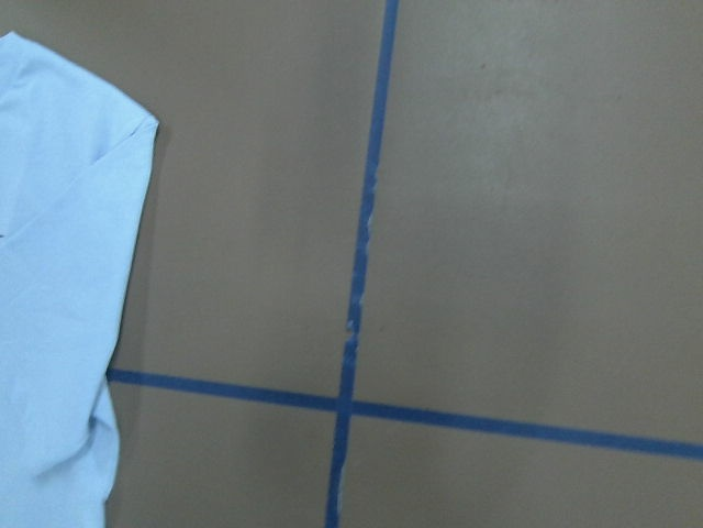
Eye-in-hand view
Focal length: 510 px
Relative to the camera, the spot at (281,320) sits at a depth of 0.375 m.
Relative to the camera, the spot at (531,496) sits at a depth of 0.332 m.
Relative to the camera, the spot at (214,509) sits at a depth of 0.358 m.
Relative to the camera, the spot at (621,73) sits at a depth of 0.372 m.
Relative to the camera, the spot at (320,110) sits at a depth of 0.399 m.
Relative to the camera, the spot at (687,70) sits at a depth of 0.366 m.
